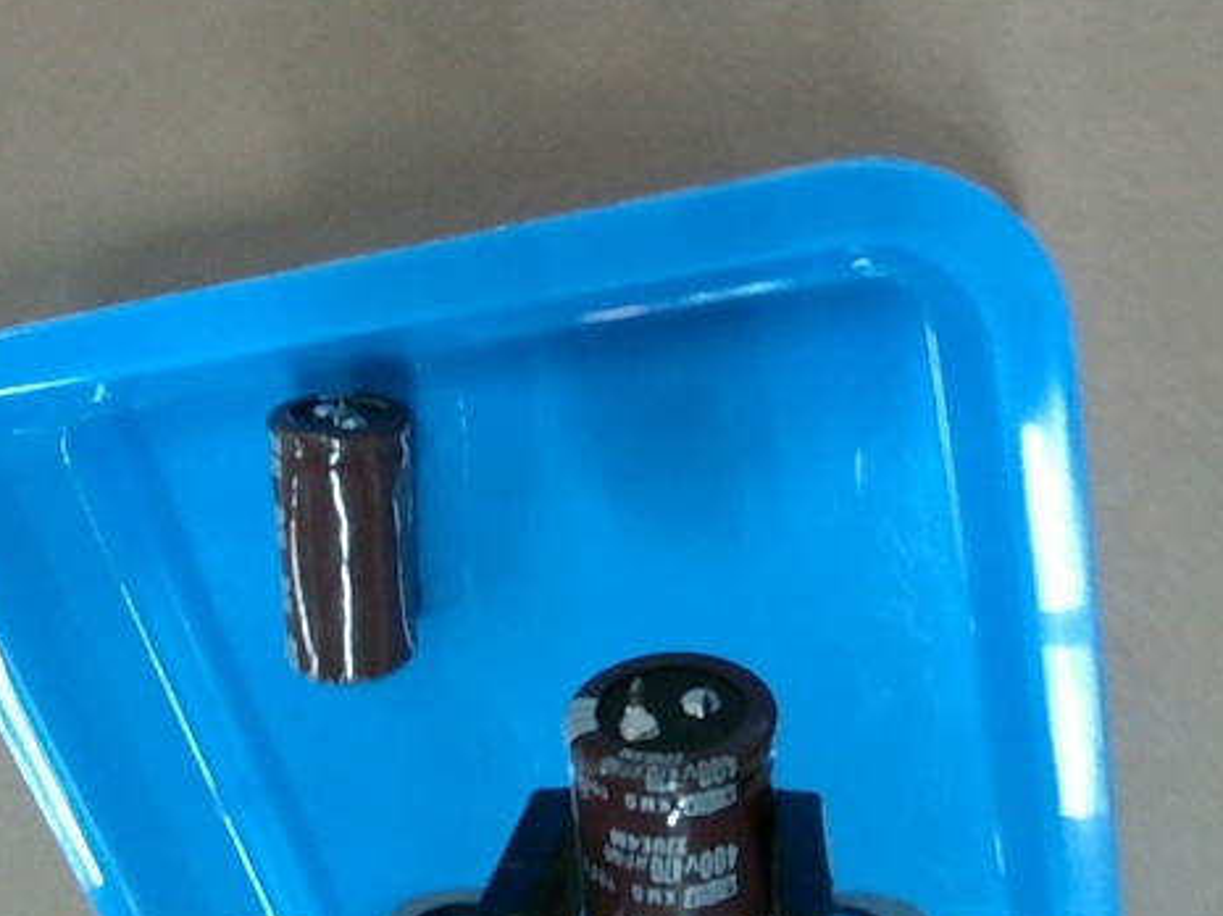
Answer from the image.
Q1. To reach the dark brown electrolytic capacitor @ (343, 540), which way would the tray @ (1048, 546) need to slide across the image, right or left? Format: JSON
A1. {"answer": "left"}

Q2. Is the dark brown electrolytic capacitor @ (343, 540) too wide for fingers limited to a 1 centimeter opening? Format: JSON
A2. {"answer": true}

